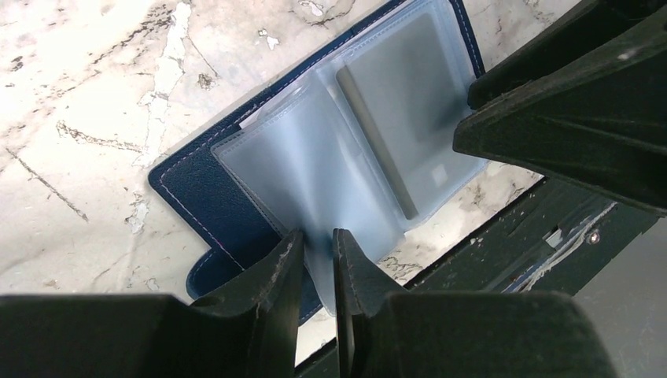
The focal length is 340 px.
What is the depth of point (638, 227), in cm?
30.7
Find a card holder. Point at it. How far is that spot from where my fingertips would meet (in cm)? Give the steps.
Where the fingertips would meet: pixel (320, 236), depth ≈ 14.9 cm
Card holder: pixel (341, 161), depth ≈ 15.2 cm
Ahead = object depth − fingertip depth = 15.2 − 14.9 = 0.3 cm
Right of the fingertips ≈ 0.9 cm
Down from the fingertips ≈ -3.3 cm
Straight-line distance = √(ahead² + right² + down²) = √(0.3² + 0.9² + (-3.3)²) = 3.4 cm
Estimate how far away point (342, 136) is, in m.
0.150
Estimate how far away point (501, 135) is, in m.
0.137
